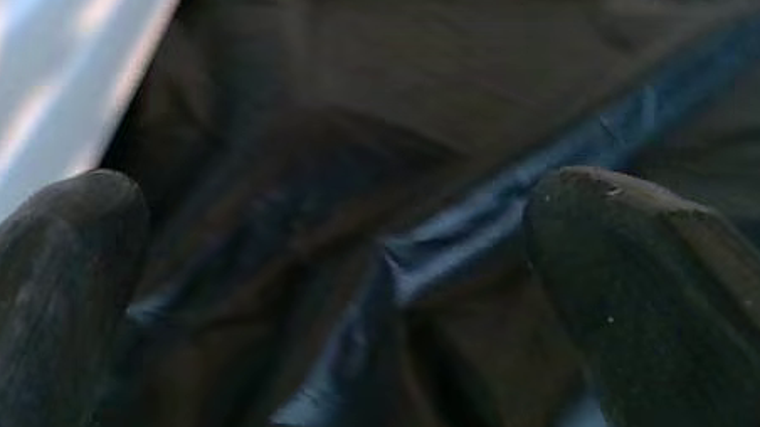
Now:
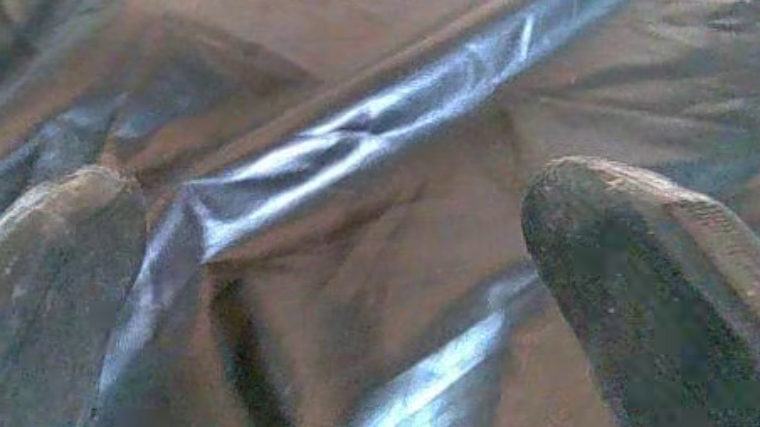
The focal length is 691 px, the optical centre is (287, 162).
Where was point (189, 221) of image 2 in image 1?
[382, 276]
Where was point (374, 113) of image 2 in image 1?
[525, 180]
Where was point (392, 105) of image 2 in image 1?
[540, 172]
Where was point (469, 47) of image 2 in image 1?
[599, 119]
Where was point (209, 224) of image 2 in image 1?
[399, 278]
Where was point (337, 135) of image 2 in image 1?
[496, 199]
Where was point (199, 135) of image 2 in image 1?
[373, 205]
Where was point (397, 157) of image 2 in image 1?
hidden
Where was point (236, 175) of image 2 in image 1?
[416, 236]
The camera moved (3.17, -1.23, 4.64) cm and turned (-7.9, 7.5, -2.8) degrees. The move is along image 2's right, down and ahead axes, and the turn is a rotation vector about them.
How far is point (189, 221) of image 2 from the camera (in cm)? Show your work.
Match in image 1: (382, 276)
Lens distortion: small
Without the rotation = (382, 276) rotated by (7.9, -7.5, 2.8) degrees = (287, 181)
Disparity in x = 287 - 189 = 98 px
Pixels from centre = 287 - 287 = 0 px
Depth = (focal length · move right - pixels from centre · move ahead) / disparity = (691 · 3.17 - 0 · 4.64) / 98 = (2190.47 - 0) / 98 = 2190.47 / 98 = 22.4 cm
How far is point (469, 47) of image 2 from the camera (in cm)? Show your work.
Match in image 1: (599, 119)
Lens distortion: small
Without the rotation = (599, 119) rotated by (7.9, -7.5, 2.8) degrees = (504, 39)
Disparity in x = 504 - 469 = 35 px
Pixels from centre = 504 - 287 = 217 px
Depth = (focal length · move right - pixels from centre · move ahead) / disparity = (691 · 3.17 - 217 · 4.64) / 35 = (2190.47 - 1006.88) / 35 = 1183.59 / 35 = 33.8 cm
